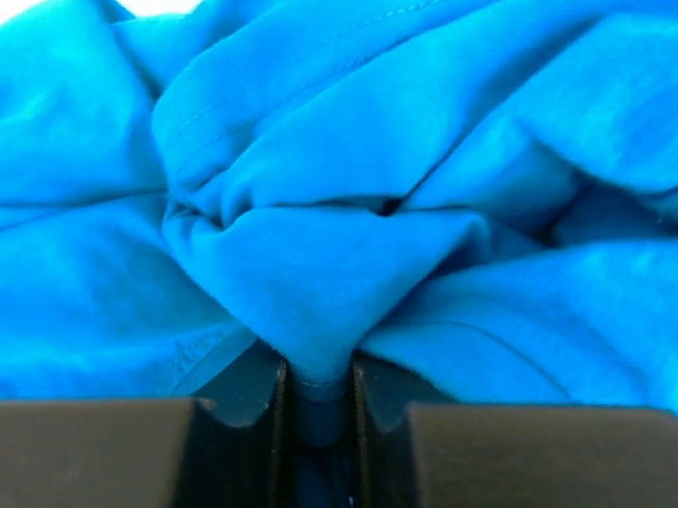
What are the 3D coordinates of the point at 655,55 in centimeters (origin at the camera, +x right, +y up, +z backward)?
(6.1, 3.9, -9.4)

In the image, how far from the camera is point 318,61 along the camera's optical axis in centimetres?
11.3

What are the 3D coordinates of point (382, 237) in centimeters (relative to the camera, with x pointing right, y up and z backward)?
(0.9, 0.3, -10.0)

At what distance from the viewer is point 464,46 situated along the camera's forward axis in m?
0.10

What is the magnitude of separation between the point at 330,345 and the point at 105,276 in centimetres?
6.5

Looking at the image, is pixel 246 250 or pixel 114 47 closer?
pixel 246 250

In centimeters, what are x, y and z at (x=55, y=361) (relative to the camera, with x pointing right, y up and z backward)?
(-7.3, -2.8, -12.1)

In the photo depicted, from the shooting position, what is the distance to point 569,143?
0.10m

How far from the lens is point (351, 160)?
10.4cm

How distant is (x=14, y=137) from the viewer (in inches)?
4.97

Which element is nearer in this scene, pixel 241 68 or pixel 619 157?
pixel 619 157

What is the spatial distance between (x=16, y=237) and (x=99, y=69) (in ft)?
0.17

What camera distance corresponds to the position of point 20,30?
0.13 m

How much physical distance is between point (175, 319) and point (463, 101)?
8.2cm

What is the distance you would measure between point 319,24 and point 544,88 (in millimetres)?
53

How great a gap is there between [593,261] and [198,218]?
0.09m

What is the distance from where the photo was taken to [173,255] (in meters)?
0.12

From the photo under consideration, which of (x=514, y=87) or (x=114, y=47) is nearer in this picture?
(x=514, y=87)

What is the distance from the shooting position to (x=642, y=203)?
0.332ft

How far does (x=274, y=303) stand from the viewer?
0.320 feet

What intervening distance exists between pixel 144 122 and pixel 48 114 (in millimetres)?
27
